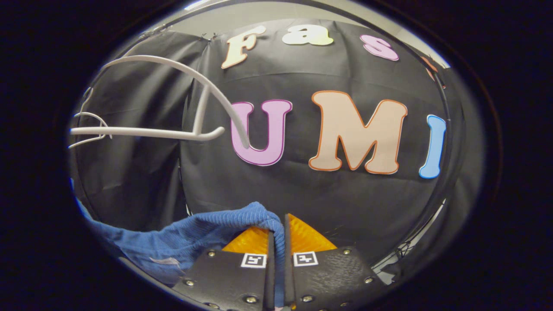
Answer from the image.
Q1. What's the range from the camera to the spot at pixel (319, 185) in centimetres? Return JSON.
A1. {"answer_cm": 46.6}

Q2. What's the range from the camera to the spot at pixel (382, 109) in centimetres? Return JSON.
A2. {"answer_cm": 33.6}

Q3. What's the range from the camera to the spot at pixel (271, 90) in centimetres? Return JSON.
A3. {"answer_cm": 47.1}

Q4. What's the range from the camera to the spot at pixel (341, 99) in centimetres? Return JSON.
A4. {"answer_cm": 36.8}

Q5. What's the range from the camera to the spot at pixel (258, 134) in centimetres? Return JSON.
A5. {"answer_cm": 52.3}

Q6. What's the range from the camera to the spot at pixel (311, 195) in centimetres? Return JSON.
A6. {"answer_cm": 47.9}

